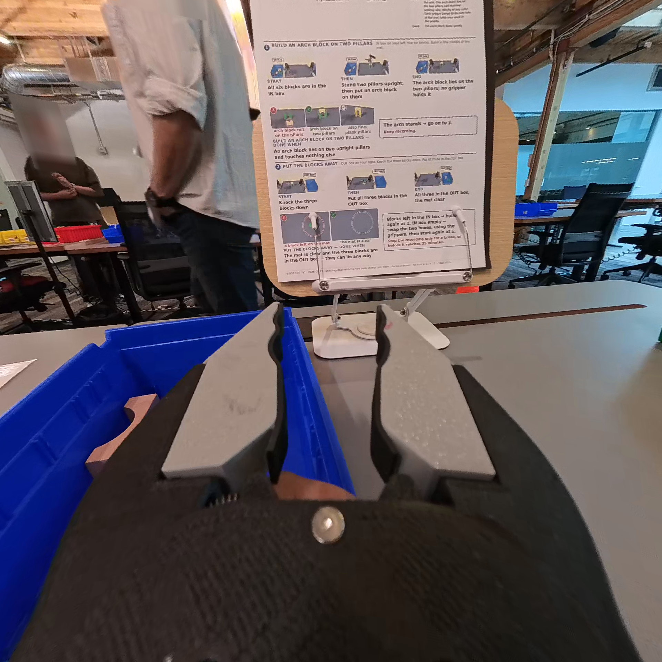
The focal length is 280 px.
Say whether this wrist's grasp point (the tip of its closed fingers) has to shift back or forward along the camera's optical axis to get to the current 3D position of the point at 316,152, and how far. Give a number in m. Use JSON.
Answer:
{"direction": "forward", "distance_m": 0.193}

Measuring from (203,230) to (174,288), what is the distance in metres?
1.30

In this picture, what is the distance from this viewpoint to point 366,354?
43.8 centimetres

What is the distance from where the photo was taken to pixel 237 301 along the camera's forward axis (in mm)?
1137

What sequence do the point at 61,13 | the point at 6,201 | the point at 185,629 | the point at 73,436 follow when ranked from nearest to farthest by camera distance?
the point at 185,629, the point at 73,436, the point at 61,13, the point at 6,201

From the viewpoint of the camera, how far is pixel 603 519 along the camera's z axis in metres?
0.21

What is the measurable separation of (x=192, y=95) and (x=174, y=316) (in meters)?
1.81

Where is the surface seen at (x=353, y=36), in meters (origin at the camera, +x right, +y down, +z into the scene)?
(0.028, -0.354, 0.334)

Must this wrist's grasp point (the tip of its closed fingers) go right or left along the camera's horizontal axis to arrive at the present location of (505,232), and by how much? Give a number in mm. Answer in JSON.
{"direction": "right", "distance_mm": 240}

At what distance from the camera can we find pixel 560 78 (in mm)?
4415

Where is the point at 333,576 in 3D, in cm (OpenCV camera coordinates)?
(0.0, 3.9, 4.4)

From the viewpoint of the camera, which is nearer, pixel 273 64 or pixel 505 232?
pixel 273 64

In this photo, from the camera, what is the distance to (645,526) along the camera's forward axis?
0.20 m

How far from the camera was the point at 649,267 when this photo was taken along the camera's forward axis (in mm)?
2959

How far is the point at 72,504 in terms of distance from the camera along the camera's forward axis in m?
0.22

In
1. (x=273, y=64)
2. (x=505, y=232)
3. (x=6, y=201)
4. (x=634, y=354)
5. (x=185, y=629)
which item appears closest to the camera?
(x=185, y=629)

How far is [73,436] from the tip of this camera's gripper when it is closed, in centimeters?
25.9

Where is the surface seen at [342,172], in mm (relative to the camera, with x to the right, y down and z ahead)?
(15, -201, 352)

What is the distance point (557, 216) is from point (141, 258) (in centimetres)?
342.2

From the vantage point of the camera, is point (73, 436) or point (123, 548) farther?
point (73, 436)

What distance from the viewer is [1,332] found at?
2427 millimetres

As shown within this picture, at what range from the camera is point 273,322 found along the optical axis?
0.374 feet

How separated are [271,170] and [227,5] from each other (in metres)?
4.24

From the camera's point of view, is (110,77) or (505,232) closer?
(505,232)

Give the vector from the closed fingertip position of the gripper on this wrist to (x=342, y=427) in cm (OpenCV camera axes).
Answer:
(1.3, 12.0, 15.2)

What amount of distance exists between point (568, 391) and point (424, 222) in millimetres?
276

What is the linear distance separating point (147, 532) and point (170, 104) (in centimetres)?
107.5
